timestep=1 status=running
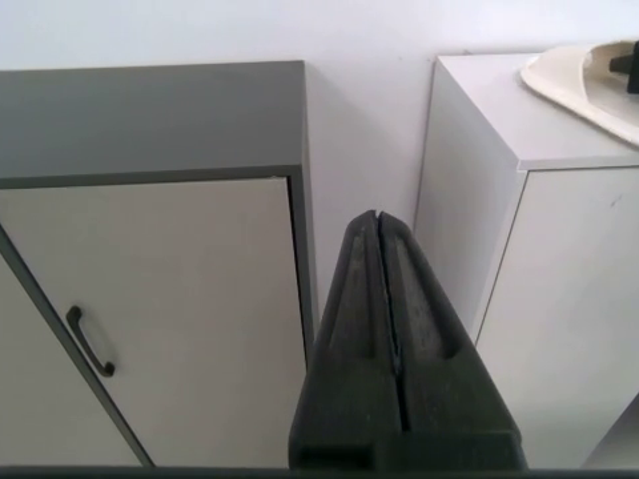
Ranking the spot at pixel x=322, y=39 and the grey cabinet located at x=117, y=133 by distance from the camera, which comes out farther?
spot at pixel x=322, y=39

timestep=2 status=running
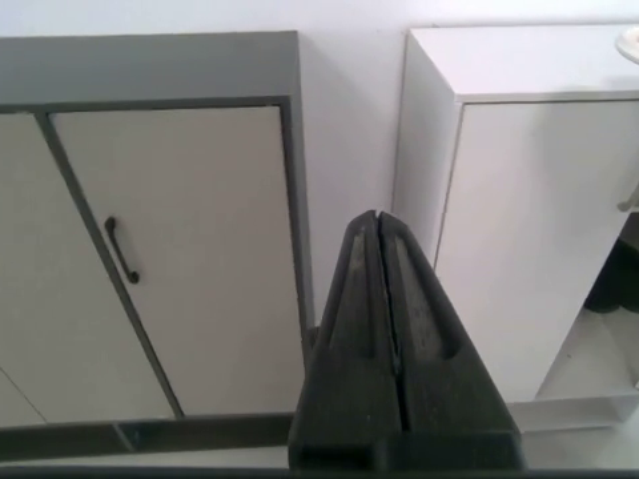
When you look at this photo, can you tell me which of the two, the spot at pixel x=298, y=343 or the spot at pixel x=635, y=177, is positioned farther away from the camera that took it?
spot at pixel x=298, y=343

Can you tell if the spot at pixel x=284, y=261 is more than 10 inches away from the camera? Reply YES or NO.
YES

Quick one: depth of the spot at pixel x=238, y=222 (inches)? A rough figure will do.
20

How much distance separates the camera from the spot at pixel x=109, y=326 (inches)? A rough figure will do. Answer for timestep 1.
17

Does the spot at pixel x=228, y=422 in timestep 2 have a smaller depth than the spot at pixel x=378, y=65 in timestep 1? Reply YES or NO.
NO

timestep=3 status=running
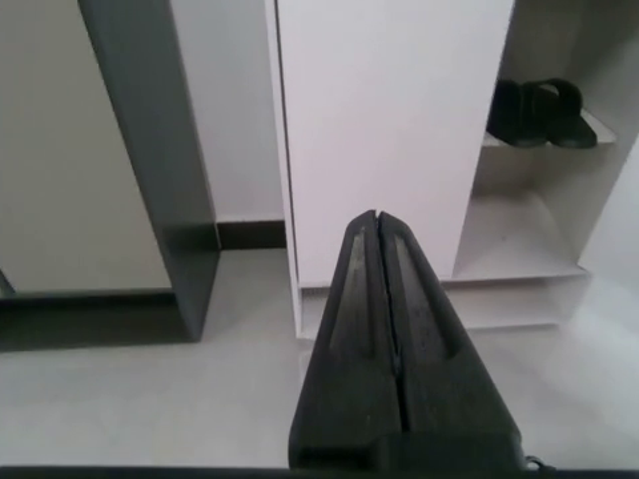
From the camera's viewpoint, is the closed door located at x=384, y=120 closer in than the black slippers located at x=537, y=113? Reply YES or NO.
YES

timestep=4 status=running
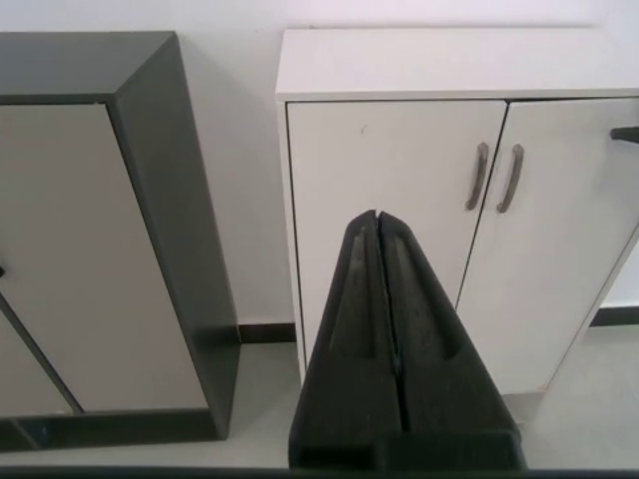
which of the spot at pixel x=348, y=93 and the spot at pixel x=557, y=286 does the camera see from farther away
spot at pixel x=557, y=286

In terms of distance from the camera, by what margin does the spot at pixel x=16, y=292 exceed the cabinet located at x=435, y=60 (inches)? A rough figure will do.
4

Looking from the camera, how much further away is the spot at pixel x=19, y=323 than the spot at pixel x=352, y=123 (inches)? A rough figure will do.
8

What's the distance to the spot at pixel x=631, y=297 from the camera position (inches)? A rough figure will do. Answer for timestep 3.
31

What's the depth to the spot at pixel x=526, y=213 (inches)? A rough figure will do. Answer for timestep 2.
21

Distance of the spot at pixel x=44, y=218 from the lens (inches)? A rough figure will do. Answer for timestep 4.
22

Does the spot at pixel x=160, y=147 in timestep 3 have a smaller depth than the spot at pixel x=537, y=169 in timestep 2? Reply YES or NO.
NO

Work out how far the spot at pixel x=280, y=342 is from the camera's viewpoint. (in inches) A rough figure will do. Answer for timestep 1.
17

